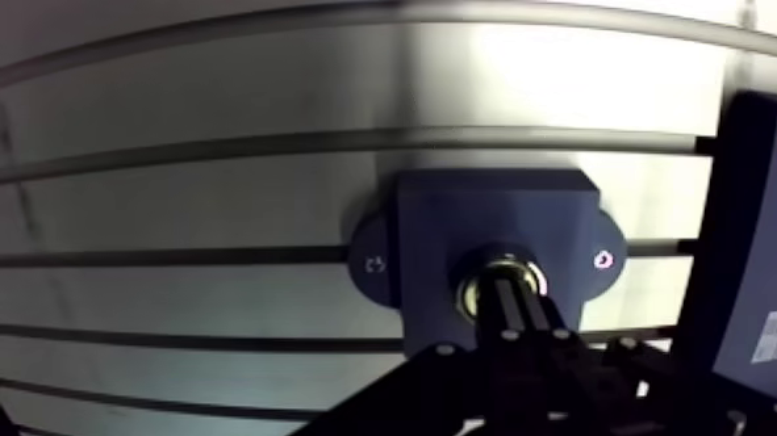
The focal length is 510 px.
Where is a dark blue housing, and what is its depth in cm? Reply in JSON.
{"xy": [489, 223], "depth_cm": 18.3}
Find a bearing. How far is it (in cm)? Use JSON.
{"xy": [464, 296], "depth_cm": 18.6}
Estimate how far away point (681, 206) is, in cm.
20.4
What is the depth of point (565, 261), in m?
0.190
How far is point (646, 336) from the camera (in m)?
0.244
